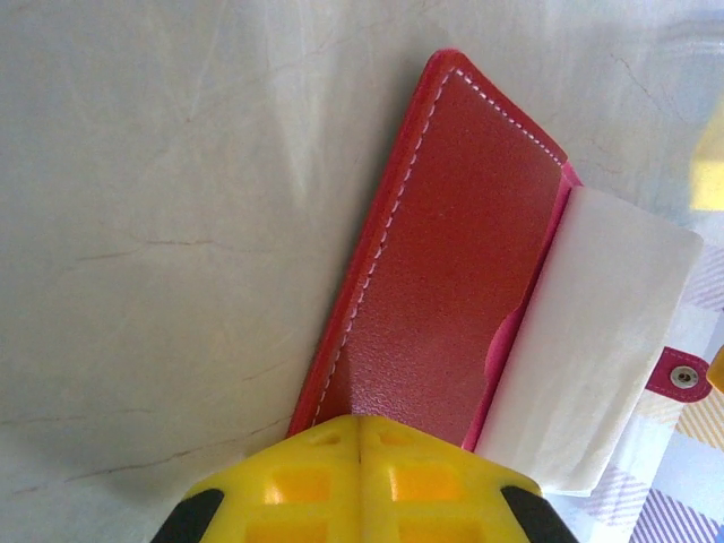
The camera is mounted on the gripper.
(1) What's the z-distance of point (399,217) from the camera?
Solution: 0.083 m from the camera.
(2) camera to point (427,97) distance pls
Solution: I'd say 0.078 m.
(3) Any idea how far point (651,394) is from point (399,217)?
Solution: Just about 0.380 m.
(4) In this picture, how far from the camera is point (265,329)?
Solution: Close to 0.074 m.
(5) i need the depth for point (190,279)
Solution: It's about 0.063 m away.
